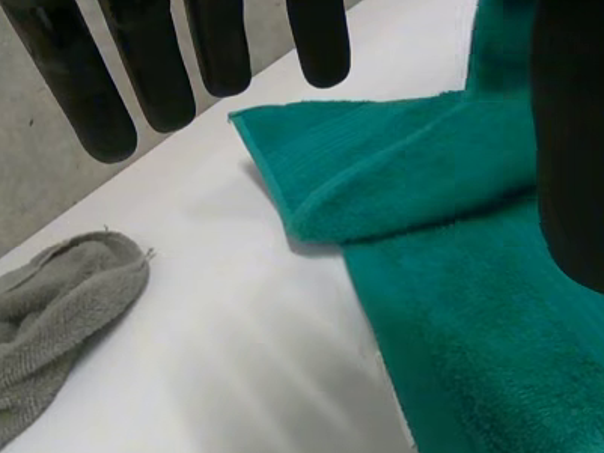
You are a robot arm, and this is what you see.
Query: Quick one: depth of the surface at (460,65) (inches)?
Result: 17.0 inches.
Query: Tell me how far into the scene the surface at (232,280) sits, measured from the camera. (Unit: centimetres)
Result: 35.3 centimetres.
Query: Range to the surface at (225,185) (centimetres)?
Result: 47.9 centimetres.
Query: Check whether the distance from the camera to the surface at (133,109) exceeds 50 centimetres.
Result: Yes.
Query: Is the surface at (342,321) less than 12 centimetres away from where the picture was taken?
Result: No.
